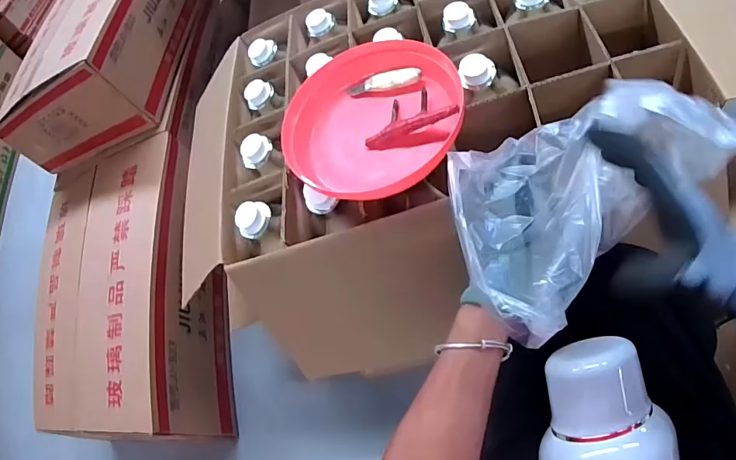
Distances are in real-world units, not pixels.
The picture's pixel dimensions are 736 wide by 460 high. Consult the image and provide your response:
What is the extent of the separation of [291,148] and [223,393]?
689 mm

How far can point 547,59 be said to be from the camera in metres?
0.604

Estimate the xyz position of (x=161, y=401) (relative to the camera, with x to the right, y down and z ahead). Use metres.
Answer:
(-0.424, 0.331, 0.834)

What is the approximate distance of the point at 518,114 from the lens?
1.829 ft

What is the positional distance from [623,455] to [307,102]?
54.2 cm

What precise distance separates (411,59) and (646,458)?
0.545m

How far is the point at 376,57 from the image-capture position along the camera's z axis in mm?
629

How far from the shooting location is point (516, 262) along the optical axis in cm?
35.3

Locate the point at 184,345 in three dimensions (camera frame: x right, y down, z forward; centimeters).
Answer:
(-40.8, 24.6, 95.8)

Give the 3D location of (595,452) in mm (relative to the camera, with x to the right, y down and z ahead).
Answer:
(174, 186, 325)

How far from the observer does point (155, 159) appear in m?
1.036

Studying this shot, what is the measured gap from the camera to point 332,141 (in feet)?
2.005

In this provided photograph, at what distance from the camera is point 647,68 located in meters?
0.510

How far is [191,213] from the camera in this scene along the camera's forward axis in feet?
2.828

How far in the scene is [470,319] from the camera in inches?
13.87
